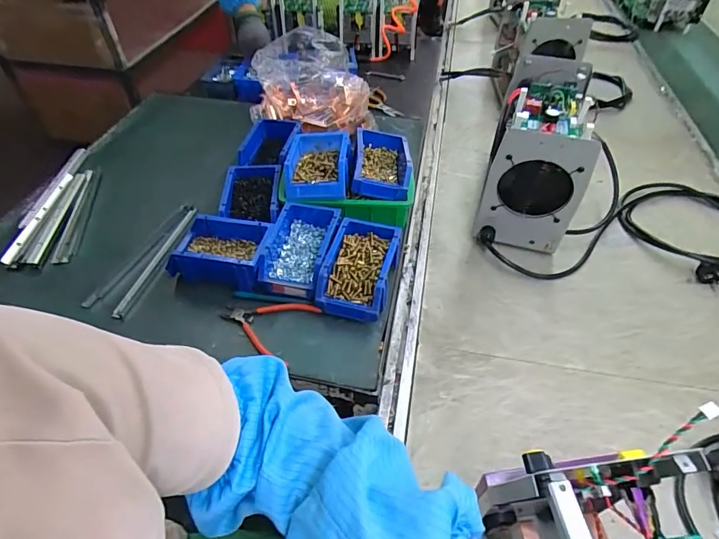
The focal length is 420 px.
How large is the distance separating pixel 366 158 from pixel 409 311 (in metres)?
0.318

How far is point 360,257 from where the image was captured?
26.80 inches

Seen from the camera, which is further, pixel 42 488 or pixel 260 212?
pixel 260 212

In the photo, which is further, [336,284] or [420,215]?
[420,215]

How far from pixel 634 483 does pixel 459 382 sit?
28.1 cm

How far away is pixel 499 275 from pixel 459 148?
430 millimetres

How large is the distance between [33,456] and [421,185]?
0.843 meters

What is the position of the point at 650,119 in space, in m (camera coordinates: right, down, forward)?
(0.758, -0.391, 1.103)

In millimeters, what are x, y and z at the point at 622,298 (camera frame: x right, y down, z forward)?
(448, 49, 721)

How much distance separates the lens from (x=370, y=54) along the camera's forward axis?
4.618 ft

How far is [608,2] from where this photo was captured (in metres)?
1.786

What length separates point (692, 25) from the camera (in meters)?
1.483

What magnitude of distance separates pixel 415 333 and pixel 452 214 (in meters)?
0.306

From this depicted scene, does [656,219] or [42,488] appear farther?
[656,219]

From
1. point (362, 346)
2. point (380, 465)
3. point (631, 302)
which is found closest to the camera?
point (380, 465)

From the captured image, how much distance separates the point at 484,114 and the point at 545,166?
586mm

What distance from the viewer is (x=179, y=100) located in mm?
1200

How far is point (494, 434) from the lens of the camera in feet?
1.849

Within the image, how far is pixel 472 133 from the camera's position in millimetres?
1114

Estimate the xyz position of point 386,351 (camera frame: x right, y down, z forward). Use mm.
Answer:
(42, 124, 641)

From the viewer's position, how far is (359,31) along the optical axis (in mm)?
1354

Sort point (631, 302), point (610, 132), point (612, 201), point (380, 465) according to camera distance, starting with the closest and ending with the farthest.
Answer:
point (380, 465), point (631, 302), point (612, 201), point (610, 132)

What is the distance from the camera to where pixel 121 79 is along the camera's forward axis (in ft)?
6.282
